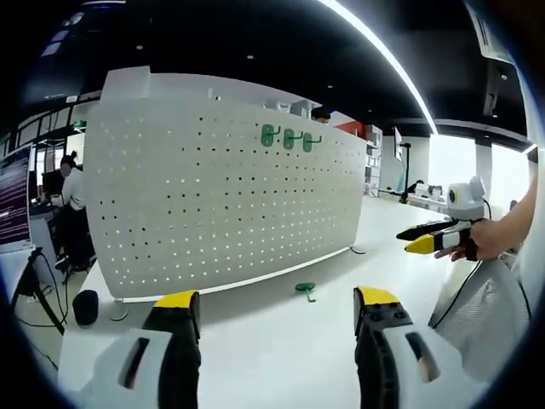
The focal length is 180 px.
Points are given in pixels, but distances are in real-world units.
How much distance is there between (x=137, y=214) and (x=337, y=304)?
0.408 metres

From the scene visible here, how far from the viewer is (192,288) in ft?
1.022

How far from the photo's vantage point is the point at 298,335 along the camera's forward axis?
241 millimetres

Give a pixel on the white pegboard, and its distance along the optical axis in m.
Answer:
(213, 204), 0.305 m

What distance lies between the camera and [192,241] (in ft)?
0.971

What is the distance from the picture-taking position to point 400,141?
5.756ft

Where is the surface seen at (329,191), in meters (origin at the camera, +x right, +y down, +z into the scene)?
(0.141, -0.044, 0.455)

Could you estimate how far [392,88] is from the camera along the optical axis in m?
2.309

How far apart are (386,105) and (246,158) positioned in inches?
170.34

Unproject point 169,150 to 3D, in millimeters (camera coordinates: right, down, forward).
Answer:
(-170, -92, 242)

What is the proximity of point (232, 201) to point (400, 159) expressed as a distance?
2374 mm

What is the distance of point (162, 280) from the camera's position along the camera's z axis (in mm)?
275

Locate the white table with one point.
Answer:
(272, 358)

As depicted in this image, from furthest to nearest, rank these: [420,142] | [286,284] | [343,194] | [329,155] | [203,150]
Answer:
1. [420,142]
2. [343,194]
3. [329,155]
4. [286,284]
5. [203,150]

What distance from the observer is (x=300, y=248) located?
44.5 centimetres

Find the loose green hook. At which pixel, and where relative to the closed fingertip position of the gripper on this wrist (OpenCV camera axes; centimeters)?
(303,290), offset (6.5, 13.0, 24.1)

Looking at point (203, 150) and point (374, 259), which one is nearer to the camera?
point (203, 150)

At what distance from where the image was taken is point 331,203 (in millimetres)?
472

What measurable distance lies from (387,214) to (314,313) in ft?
3.661

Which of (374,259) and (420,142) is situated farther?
(420,142)
